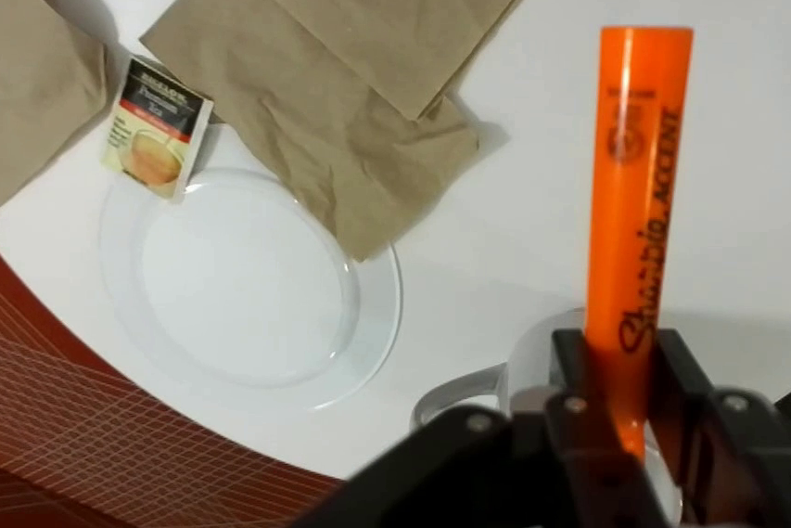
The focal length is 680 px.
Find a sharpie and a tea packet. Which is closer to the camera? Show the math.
Sharpie: at (638, 187), depth: about 13.3 cm
Tea packet: at (156, 132), depth: about 36.3 cm
Compare the depths: 13.3 < 36.3
Answer: sharpie
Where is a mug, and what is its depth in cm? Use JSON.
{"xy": [532, 360], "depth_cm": 34.2}
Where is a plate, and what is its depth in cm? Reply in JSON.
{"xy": [248, 285], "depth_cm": 40.5}
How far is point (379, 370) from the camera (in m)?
0.42
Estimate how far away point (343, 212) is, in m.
0.38
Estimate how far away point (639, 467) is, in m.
0.10
